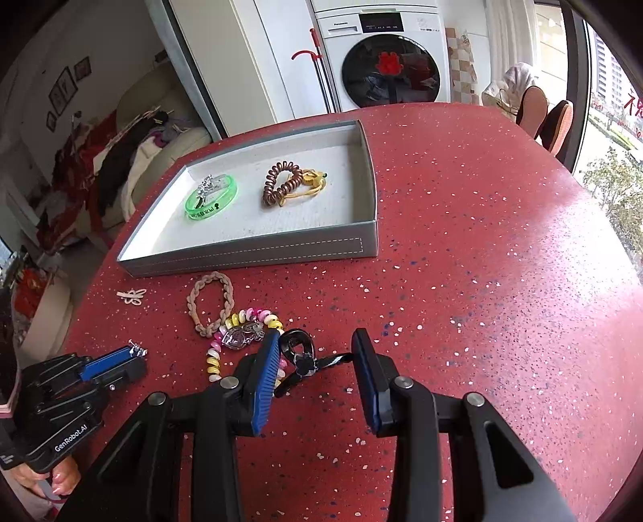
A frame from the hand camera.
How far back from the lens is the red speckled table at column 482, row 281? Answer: Roughly 5.8 inches from the viewpoint.
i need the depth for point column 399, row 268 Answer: It's roughly 6.8 inches from the lens.
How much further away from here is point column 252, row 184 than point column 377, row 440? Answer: The gap is 7.2 inches.
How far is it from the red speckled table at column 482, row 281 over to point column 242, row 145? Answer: About 13.6 inches.
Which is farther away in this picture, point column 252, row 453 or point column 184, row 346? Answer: Point column 184, row 346, by depth.
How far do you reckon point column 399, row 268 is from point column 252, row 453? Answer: Roughly 6.4 inches.
